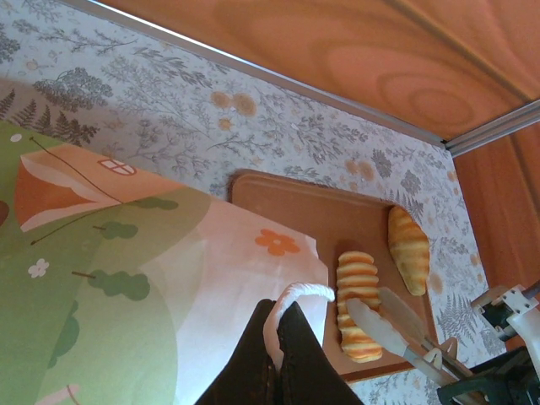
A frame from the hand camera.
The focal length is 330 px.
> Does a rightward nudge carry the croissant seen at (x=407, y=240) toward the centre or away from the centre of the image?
away from the centre
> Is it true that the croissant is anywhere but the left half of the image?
yes
